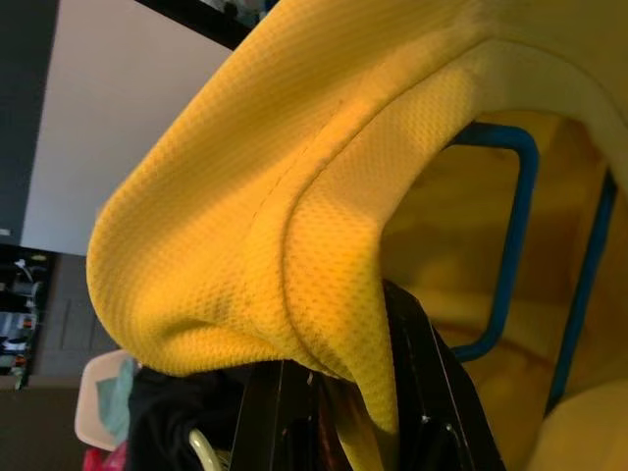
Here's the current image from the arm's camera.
Tell me if pixel x=392, y=364 is beyond 3 centimetres from the camera. Answer in JSON.

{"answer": true}

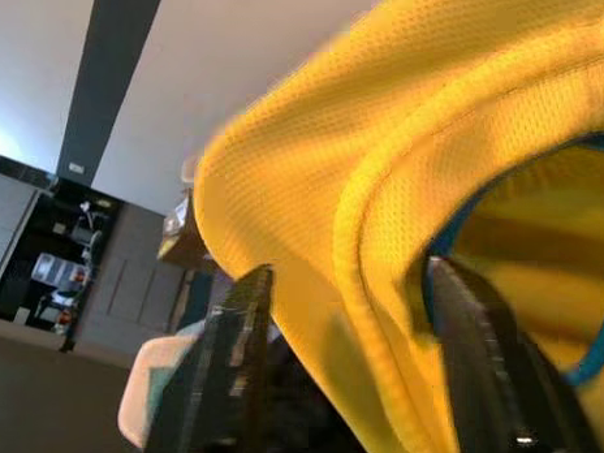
Tell me if pixel x=255, y=270 is beyond 15 centimetres from the camera. Answer in JSON.

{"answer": false}

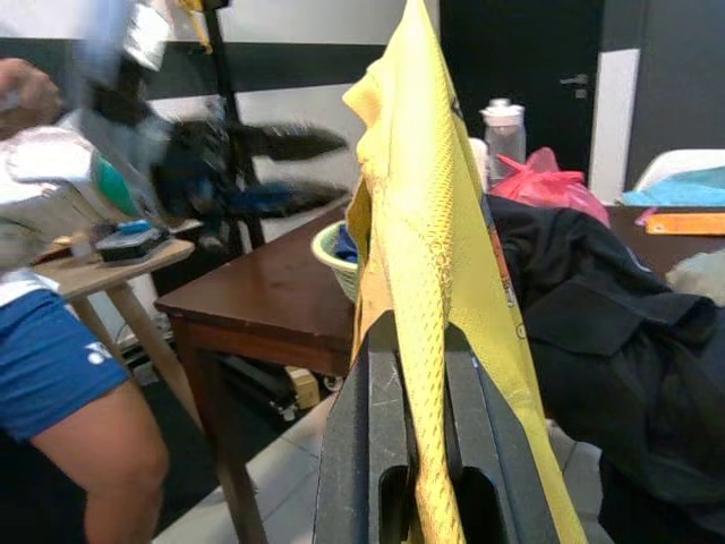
Tell me if pixel x=401, y=434 is beyond 20 centimetres from the camera. Answer in JSON.

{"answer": false}

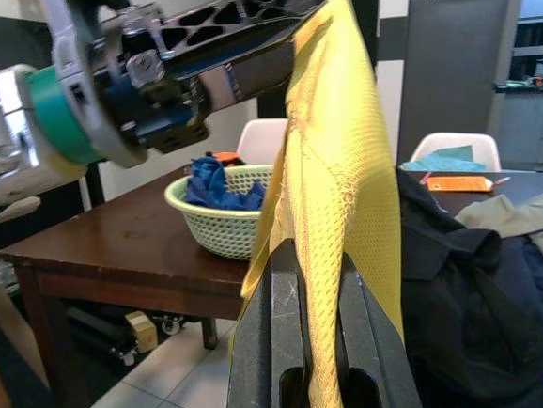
Tell me if pixel x=234, y=55 is beyond 10 centimetres from the camera. Answer in JSON.

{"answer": true}

